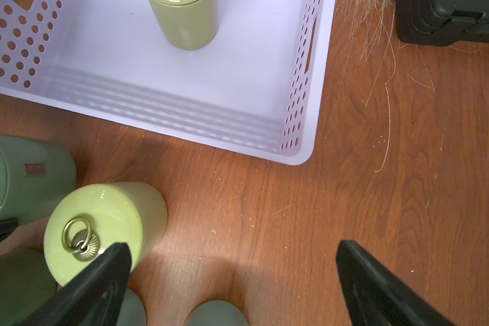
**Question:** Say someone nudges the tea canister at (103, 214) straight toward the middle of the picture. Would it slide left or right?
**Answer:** right

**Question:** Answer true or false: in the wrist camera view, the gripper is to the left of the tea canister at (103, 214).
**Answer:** false

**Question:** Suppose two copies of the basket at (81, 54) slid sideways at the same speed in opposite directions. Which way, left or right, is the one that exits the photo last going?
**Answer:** right

